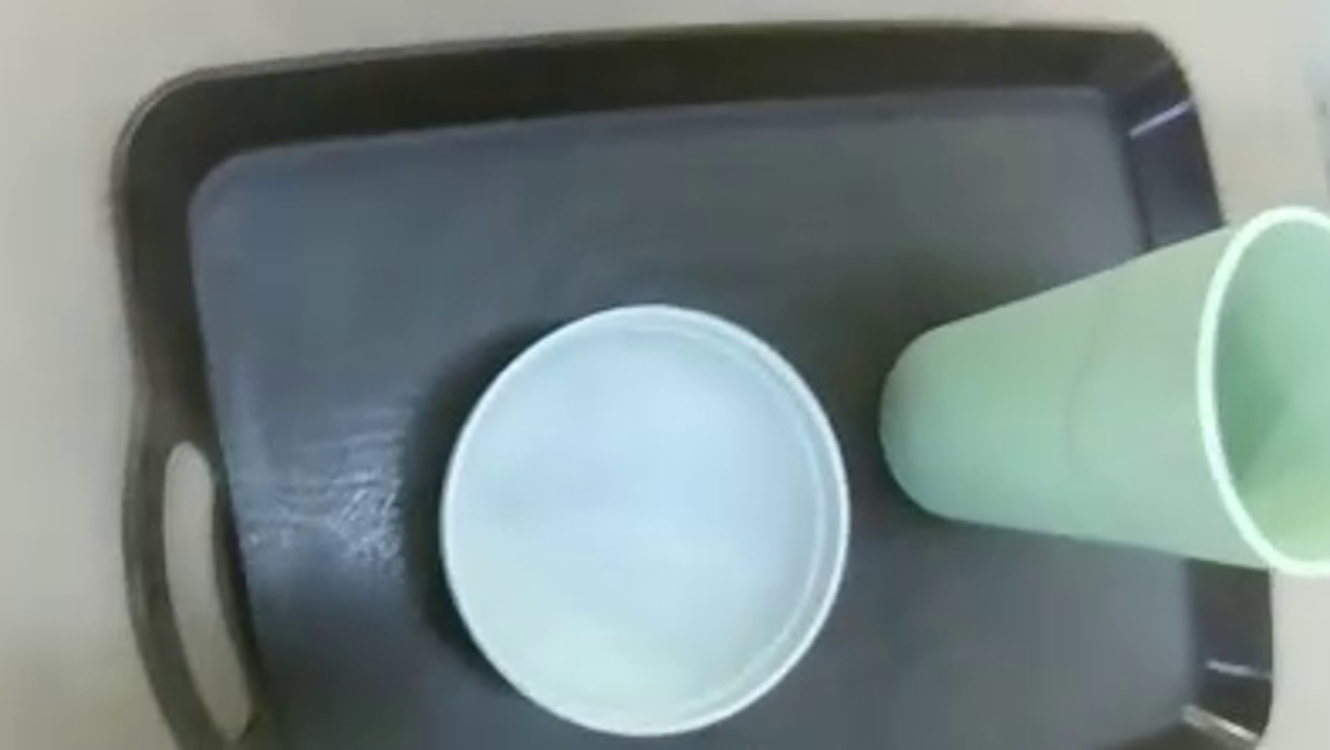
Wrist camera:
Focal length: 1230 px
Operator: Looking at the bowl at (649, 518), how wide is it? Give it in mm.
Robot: Approximately 114mm.
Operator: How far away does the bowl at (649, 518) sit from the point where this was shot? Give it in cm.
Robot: Approximately 33.5cm.
